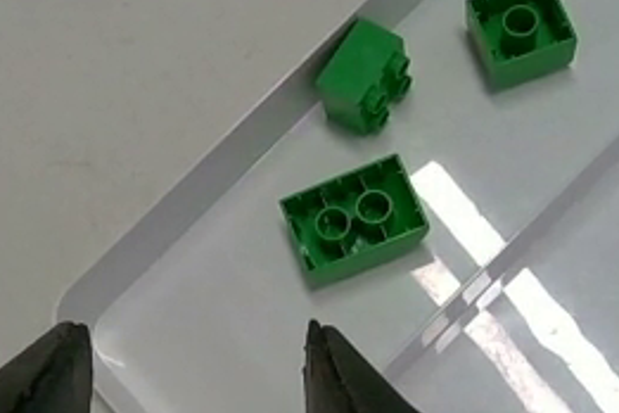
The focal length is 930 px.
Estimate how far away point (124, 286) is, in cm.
37.6
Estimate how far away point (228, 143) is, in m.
0.362
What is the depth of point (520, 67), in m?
0.350
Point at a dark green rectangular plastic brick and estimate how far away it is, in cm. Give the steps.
Location: (359, 219)
Edge pixels: (296, 244), (415, 198)
Apparent span = sqrt((415 - 296)**2 + (244 - 198)**2) = 128 px
Physical span ~ 4.7 cm
Distance = focal length * physical span / apparent span = 930 * 4.7 / 128 = 34.1 cm
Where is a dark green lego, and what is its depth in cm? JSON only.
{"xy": [522, 27], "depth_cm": 35.6}
